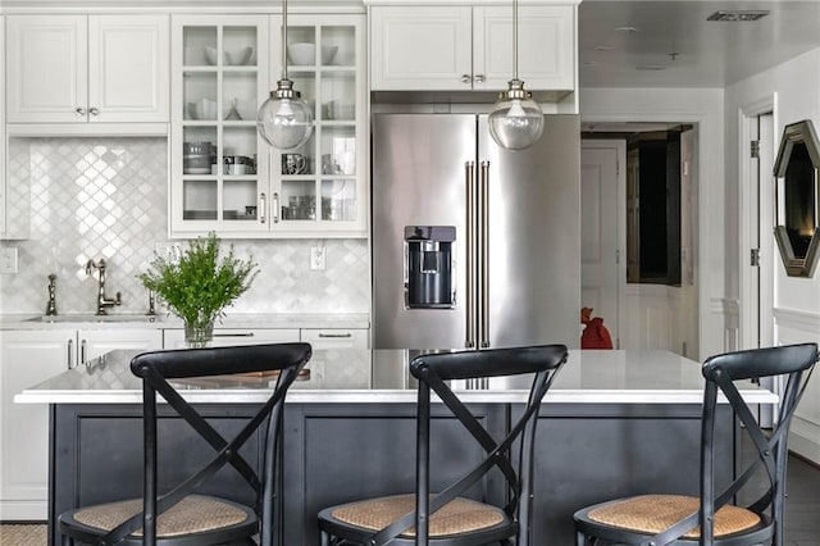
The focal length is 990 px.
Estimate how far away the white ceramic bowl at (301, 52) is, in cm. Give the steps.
Opposite edges: (288, 54), (315, 54)
Actual size ≈ 13.7 cm
Size in pixels = 315 - 288 = 27 px
Distance from the camera = focal length * actual size / size in pixels = 990 * 13.7 / 27 = 502.3 cm
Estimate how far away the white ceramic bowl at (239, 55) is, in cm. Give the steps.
Opposite edges: (225, 59), (253, 52)
Actual size ≈ 14.3 cm
Size in pixels = sqrt((253 - 225)^2 + (59 - 52)^2) = 29 px
Distance from the camera = focal length * actual size / size in pixels = 990 * 14.3 / 29 = 488.2 cm
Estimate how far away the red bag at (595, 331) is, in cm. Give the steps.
Opposite edges: (591, 307), (591, 349)
Actual size ≈ 27.8 cm
Size in pixels = 349 - 307 = 42 px
Distance from the camera = focal length * actual size / size in pixels = 990 * 27.8 / 42 = 655.3 cm
